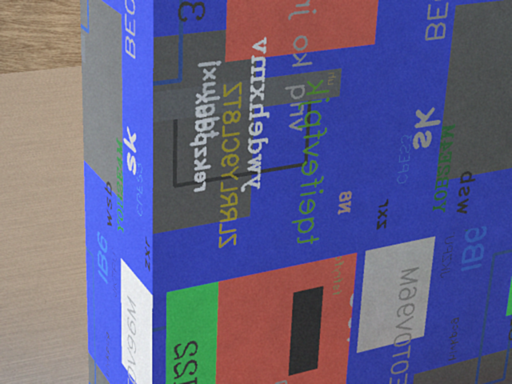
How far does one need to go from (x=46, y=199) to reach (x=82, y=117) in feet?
0.517

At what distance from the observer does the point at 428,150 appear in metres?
0.346

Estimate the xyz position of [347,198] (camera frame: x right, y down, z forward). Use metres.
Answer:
(0.027, 0.002, 0.339)

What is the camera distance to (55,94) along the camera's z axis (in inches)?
38.47

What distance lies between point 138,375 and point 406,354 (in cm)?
8.9

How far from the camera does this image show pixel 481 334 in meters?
0.388

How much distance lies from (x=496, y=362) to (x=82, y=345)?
11.25 inches

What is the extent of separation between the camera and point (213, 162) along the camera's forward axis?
31.2 centimetres

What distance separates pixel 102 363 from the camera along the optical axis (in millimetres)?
373

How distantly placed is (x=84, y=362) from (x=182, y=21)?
0.348 m

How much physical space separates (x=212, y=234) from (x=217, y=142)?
0.027 metres

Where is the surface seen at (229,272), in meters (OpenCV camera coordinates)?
(-0.008, 0.023, 0.329)

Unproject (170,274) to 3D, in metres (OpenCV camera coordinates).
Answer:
(-0.023, 0.023, 0.320)

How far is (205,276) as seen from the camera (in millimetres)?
326

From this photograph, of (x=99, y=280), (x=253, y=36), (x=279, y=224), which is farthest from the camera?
(x=99, y=280)

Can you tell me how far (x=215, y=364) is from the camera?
0.340 metres

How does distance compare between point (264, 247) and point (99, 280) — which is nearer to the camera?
point (264, 247)

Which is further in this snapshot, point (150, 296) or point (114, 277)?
point (114, 277)

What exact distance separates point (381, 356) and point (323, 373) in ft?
0.069

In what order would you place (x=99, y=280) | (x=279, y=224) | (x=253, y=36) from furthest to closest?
(x=99, y=280)
(x=279, y=224)
(x=253, y=36)

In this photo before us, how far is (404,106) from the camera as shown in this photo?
335 mm

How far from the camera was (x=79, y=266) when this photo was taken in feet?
2.302
